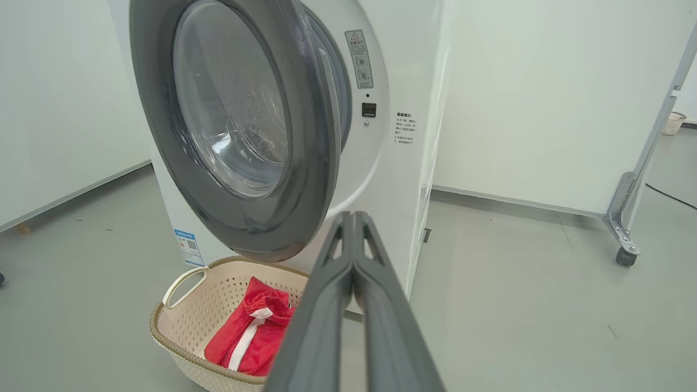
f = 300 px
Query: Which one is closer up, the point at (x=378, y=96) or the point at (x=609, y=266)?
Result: the point at (x=378, y=96)
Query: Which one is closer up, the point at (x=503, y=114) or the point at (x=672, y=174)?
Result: the point at (x=503, y=114)
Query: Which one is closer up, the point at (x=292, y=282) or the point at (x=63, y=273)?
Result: the point at (x=292, y=282)
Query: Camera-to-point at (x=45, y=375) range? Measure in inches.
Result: 20.0 in
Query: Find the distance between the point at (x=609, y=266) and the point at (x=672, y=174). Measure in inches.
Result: 44.5 in
